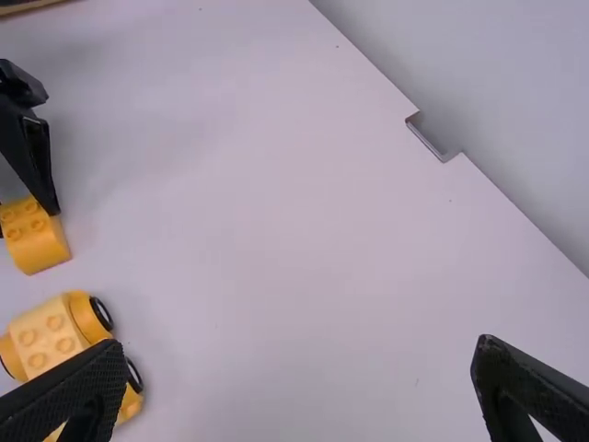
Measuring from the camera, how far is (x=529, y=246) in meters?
0.351

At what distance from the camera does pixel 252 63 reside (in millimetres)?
395

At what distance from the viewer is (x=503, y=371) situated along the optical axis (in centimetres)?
8.0

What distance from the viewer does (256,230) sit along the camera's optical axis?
0.312 meters

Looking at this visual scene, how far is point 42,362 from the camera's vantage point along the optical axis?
0.212 metres

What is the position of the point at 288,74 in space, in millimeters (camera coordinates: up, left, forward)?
(167, 8, 398)

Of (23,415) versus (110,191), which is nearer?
(23,415)

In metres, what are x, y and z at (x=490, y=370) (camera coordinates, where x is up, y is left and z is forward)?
(-0.035, -0.047, 0.086)

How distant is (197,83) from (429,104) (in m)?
0.261

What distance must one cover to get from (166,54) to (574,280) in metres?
0.470

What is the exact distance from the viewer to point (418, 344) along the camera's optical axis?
0.958 feet

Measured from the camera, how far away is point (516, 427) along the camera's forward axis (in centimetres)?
8.0

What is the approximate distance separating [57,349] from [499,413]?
236 mm

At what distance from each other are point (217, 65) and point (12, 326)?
30.1 centimetres

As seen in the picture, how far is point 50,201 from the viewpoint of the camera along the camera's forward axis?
0.270 m

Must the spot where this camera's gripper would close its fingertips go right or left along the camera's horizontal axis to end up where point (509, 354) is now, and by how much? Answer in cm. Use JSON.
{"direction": "right", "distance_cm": 4.7}

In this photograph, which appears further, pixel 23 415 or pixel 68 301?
pixel 68 301

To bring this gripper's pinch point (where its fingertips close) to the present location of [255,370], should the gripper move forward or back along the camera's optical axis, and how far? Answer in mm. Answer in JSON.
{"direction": "forward", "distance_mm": 171}

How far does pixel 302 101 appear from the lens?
0.383 m

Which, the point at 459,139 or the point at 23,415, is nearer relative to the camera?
the point at 23,415

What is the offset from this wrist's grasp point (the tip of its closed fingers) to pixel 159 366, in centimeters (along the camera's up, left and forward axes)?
(-6.6, 9.8, 16.2)

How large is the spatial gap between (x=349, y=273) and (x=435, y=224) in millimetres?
104

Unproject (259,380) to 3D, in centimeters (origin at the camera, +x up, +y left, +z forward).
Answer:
(-11.4, 2.7, 26.3)

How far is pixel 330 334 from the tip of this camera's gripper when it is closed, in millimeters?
199

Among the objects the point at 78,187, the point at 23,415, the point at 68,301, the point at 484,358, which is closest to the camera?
the point at 23,415

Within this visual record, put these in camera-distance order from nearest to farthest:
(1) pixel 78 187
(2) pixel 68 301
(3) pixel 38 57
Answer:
1. (2) pixel 68 301
2. (1) pixel 78 187
3. (3) pixel 38 57

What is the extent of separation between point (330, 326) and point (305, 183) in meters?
0.132
